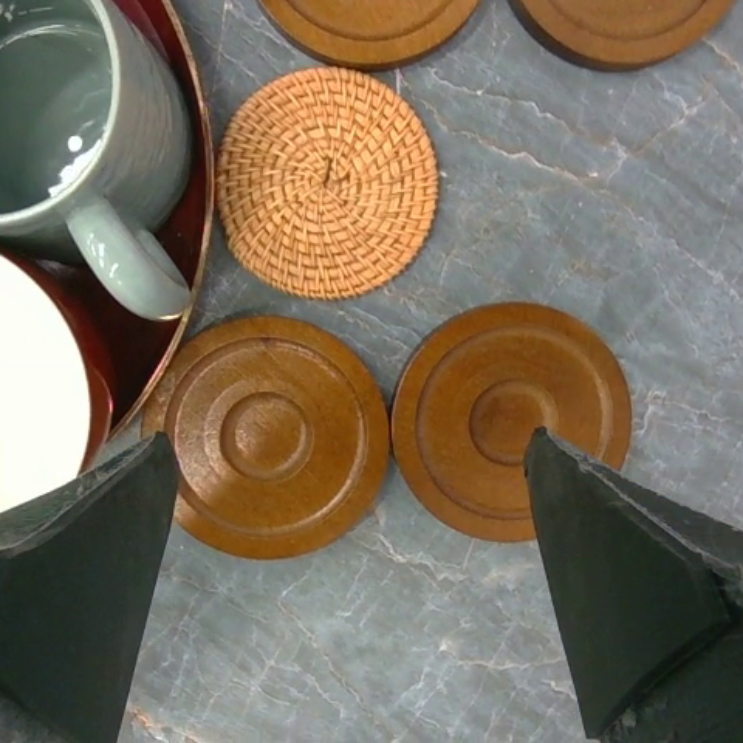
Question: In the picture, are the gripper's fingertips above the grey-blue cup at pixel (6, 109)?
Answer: No.

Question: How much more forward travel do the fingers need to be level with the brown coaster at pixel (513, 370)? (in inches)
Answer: 4.3 inches forward.

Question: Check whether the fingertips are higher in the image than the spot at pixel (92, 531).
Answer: Yes.

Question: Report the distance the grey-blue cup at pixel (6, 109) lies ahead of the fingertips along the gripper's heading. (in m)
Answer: About 0.185 meters, forward only.

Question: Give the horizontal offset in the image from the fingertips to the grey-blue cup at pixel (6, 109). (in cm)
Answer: Roughly 14.8 centimeters to the left.

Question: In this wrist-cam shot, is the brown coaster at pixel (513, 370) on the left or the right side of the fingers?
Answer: Right for the brown coaster at pixel (513, 370).

